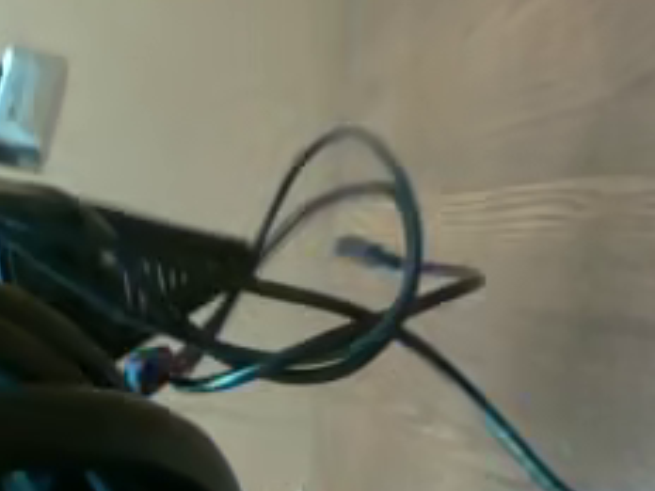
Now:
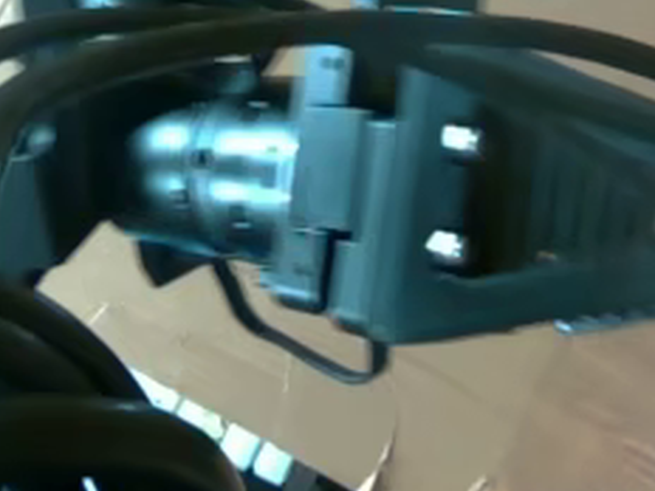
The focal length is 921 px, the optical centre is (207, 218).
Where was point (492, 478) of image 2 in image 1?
[307, 488]
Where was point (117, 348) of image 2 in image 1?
out of view
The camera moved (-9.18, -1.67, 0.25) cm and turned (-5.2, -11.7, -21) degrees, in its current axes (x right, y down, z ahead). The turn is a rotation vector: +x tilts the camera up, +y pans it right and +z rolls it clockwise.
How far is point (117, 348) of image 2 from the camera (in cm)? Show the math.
In image 1: out of view, so can't triangulate
Estimated depth ≈ 97.8 cm
